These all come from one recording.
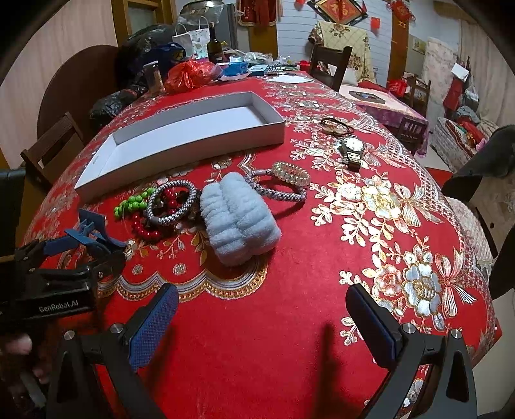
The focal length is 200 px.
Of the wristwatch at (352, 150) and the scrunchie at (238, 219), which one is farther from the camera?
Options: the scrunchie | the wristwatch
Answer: the wristwatch
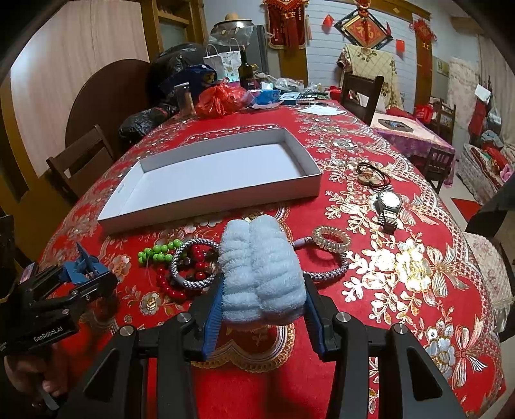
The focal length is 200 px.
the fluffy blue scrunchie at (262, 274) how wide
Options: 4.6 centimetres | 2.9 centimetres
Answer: 4.6 centimetres
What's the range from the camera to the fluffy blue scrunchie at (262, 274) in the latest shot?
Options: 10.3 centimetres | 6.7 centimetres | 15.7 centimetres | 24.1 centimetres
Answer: 10.3 centimetres
